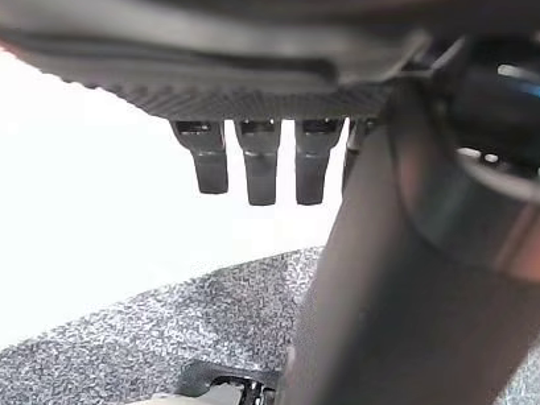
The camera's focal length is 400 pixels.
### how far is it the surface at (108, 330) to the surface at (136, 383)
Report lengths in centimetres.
6.5 cm

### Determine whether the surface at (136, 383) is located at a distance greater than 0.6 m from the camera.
nope

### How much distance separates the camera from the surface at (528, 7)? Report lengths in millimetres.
47 mm

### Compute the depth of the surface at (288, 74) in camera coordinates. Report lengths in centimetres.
6.0 cm

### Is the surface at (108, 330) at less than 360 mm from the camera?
nope

